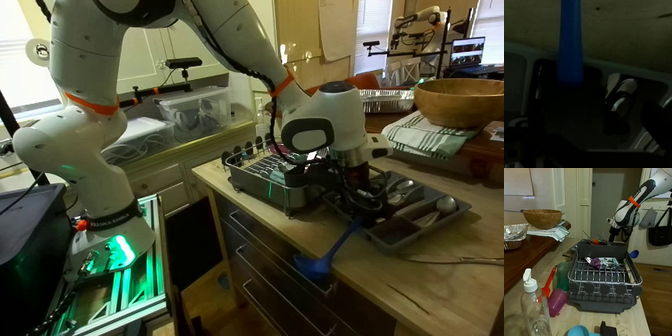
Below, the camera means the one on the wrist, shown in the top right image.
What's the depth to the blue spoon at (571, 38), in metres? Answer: 0.135 m.
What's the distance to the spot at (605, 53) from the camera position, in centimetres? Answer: 21.0 cm.
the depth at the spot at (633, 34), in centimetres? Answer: 20.1 cm.
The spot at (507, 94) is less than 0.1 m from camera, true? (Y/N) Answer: N.
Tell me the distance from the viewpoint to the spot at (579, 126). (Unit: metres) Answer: 0.150 m.
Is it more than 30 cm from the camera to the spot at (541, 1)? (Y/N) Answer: N.
